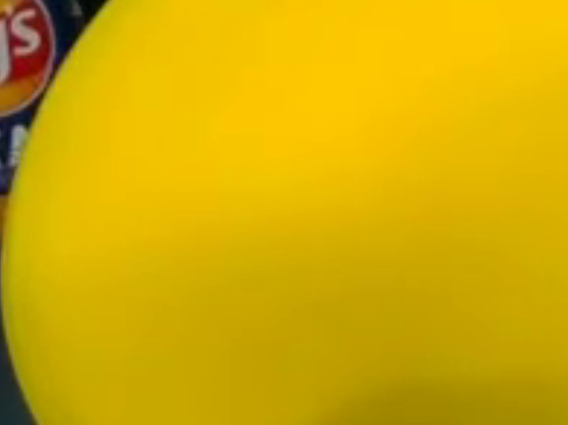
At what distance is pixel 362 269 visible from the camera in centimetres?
6.3

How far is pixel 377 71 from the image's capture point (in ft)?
0.227

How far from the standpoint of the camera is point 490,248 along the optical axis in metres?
0.062

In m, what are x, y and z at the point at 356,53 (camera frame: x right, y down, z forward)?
(0.006, -0.011, 0.070)

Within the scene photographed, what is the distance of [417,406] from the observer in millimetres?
59

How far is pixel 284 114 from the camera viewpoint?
0.069 meters

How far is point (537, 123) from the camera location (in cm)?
6.6

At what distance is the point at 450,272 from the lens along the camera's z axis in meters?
0.062

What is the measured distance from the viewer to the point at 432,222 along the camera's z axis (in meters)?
0.064

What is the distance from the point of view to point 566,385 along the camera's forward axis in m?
0.058

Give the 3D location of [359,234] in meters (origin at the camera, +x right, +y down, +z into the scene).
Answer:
(0.005, 0.002, 0.064)
